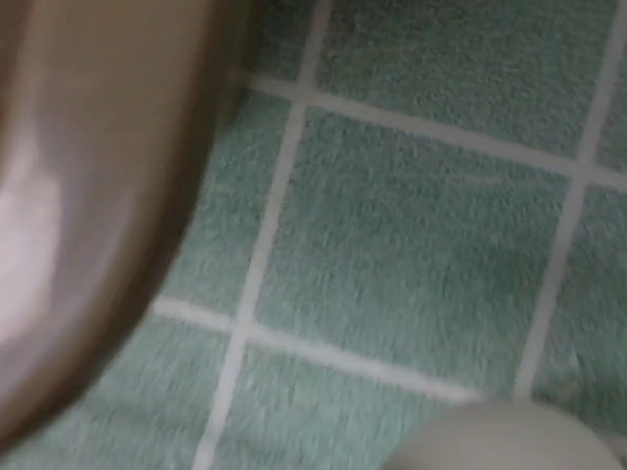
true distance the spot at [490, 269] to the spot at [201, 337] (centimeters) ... 5.1
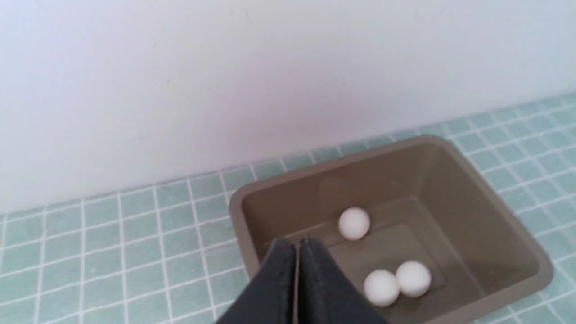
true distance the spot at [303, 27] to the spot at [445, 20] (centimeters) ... 19.7
